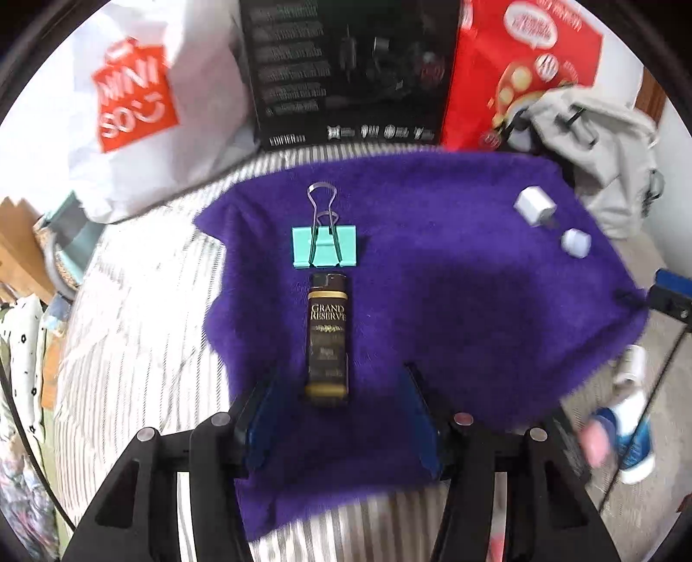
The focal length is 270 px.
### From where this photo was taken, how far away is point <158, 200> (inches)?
8.9 in

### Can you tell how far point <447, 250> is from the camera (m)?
0.184 m

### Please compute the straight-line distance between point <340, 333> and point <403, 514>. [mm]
110 mm

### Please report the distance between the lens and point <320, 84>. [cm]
20.0 cm

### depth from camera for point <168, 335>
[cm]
16.2 cm

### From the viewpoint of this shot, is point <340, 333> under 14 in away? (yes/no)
yes

